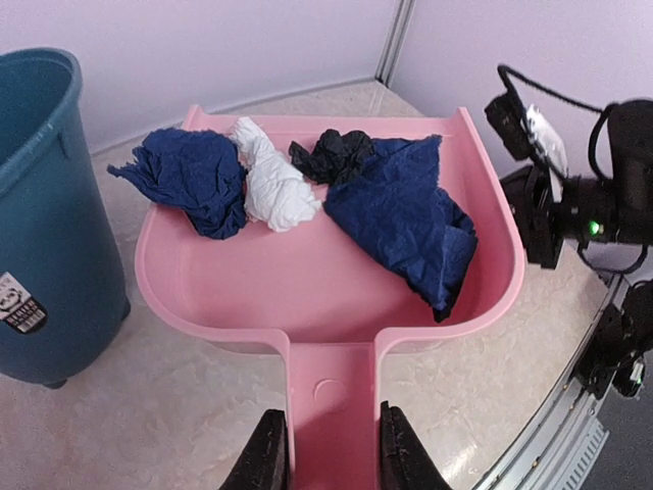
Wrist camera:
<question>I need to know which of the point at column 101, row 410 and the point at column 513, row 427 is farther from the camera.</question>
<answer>the point at column 513, row 427</answer>
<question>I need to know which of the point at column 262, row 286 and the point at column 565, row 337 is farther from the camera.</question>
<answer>the point at column 565, row 337</answer>
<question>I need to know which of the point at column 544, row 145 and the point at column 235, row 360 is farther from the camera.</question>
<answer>the point at column 235, row 360</answer>
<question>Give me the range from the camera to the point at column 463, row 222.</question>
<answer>13.9 cm</answer>
